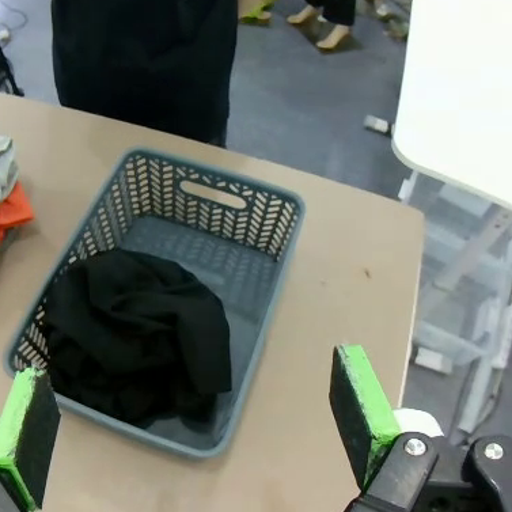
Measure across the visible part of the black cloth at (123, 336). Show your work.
True size ≈ 18.0 cm
Edges: (46, 340), (229, 332)
Size in the image = √((229 − 46)² + (340 − 332)²) = 183 px
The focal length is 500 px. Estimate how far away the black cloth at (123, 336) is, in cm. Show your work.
Depth = focal length × true size ÷ size in the image = 500 × 18.0 ÷ 183 = 49.2 cm
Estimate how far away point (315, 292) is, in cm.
62.1
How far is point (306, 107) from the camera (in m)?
2.10
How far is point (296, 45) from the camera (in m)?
2.37
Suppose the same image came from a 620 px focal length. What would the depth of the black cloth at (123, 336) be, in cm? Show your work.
Depth = focal length × true size ÷ size in the image = 620 × 18.0 ÷ 183 = 61.0 cm
